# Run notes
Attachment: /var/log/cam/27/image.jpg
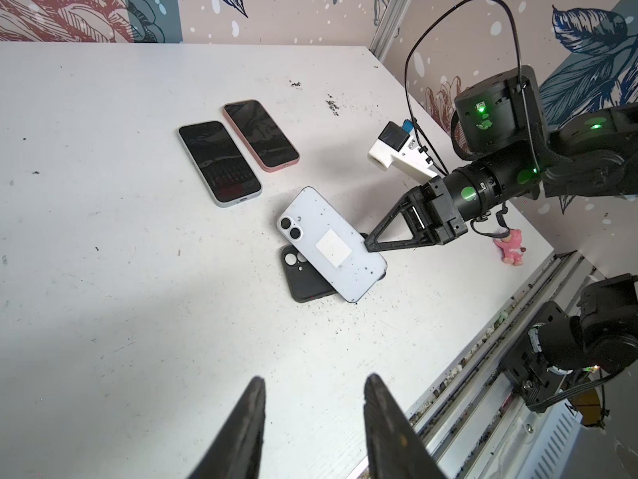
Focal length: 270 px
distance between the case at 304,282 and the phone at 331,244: 58 millimetres
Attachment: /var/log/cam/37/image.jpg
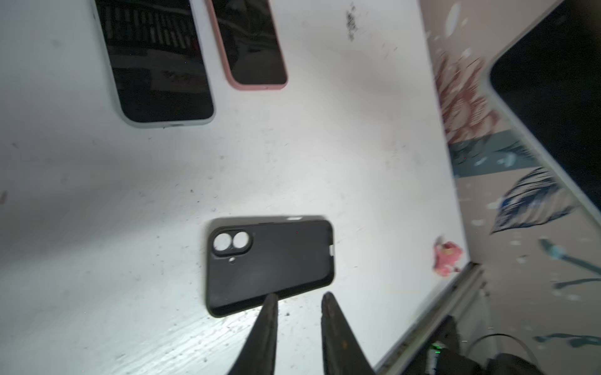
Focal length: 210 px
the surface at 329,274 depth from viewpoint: 264 millimetres
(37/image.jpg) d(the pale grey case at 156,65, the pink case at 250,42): 100 millimetres
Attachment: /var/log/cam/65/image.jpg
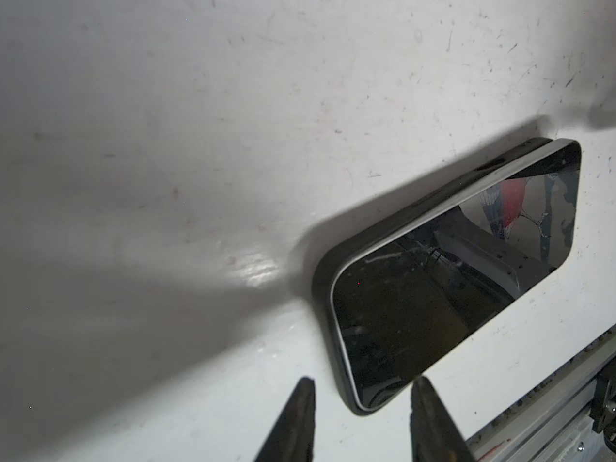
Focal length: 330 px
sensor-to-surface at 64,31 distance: 74 millimetres
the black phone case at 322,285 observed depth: 113 millimetres
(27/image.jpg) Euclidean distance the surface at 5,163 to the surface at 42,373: 242 millimetres
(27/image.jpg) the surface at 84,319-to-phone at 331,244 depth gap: 98 millimetres
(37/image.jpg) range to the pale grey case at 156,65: 178 millimetres
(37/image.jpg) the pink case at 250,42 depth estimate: 231 millimetres
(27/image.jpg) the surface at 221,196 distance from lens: 371 millimetres
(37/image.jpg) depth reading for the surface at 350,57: 340 millimetres
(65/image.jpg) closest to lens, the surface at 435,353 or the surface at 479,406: The surface at 435,353
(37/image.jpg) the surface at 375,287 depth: 311 millimetres
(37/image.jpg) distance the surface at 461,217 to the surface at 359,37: 499 millimetres
